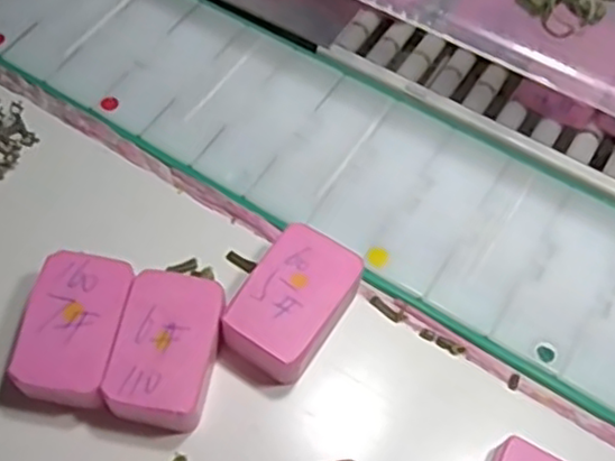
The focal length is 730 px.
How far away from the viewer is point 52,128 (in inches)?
17.38

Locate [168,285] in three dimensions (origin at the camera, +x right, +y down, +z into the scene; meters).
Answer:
(-0.070, 0.028, 0.363)

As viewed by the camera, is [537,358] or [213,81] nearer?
[537,358]

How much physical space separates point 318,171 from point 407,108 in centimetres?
7.6

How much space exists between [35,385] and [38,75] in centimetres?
21.3

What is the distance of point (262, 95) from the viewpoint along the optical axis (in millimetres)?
456

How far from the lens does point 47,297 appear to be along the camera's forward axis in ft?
1.158

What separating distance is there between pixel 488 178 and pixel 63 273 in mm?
244

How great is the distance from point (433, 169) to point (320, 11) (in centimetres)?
15.1

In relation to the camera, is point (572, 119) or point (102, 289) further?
point (572, 119)

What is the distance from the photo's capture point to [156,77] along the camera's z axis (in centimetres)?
45.8

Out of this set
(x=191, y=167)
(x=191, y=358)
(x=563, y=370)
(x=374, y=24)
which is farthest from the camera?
(x=374, y=24)

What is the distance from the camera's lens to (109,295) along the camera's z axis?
356mm

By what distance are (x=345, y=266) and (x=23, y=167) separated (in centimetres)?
20.6

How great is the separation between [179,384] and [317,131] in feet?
0.598

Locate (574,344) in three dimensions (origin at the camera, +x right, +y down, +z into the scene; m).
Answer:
(0.136, 0.059, 0.383)

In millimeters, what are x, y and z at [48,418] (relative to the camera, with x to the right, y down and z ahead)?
(-128, 93, 352)

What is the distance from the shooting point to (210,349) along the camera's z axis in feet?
1.139

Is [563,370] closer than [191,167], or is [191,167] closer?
[563,370]

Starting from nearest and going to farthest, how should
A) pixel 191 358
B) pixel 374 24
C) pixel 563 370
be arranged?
pixel 191 358
pixel 563 370
pixel 374 24

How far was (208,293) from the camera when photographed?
14.20 inches

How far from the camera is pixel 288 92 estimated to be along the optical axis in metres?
0.459

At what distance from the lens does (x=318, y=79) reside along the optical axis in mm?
465
